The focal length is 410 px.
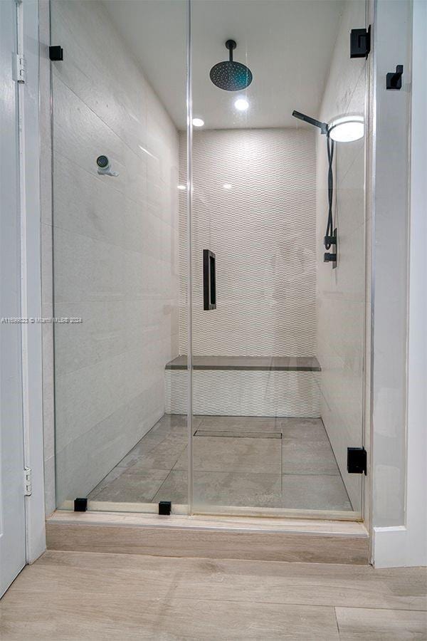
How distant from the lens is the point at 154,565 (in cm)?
153

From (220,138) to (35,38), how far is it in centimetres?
79

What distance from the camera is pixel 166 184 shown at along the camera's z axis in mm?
1718

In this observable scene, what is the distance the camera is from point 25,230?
1.53 metres

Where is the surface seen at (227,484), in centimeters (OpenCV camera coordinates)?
(6, 67, 170)

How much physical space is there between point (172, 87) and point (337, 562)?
6.40 feet

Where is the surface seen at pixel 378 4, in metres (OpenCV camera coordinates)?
(0.57, -1.09, 1.44)

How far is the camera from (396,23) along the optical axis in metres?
1.43

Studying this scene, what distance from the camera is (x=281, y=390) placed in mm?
1685

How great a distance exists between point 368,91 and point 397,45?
0.16m

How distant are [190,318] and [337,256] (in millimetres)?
645

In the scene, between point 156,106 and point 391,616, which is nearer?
point 391,616

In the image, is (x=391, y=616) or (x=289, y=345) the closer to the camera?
(x=391, y=616)

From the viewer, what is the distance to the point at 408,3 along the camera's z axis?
142cm

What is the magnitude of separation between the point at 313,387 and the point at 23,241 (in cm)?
125

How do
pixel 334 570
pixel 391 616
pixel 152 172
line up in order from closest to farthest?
pixel 391 616
pixel 334 570
pixel 152 172

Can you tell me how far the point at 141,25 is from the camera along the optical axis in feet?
5.73

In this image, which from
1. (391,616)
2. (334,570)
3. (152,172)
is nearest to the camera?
(391,616)

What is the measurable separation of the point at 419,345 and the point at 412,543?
709mm

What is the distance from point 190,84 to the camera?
1.65 meters

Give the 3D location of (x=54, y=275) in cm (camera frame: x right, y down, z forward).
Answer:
(-65, -18, 170)

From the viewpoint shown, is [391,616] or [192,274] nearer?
[391,616]

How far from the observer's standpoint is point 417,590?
1367mm
